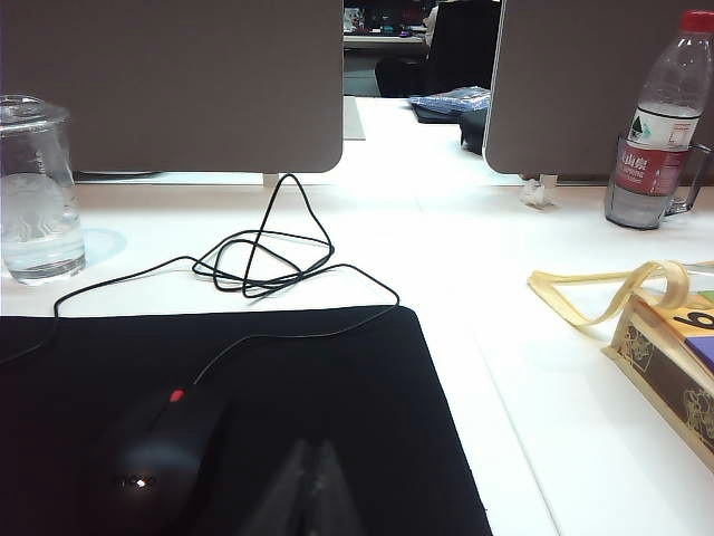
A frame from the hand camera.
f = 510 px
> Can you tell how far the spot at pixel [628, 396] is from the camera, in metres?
Somewhere near 0.355 metres.
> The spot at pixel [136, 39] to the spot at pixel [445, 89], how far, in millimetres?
They're about 2418 millimetres apart.
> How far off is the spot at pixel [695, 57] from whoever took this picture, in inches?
The depth is 20.7 inches.
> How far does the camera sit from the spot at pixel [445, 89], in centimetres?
Roughly 281.2 centimetres from the viewpoint.
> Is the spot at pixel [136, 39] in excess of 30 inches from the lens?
No
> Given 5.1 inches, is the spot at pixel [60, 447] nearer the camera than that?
No
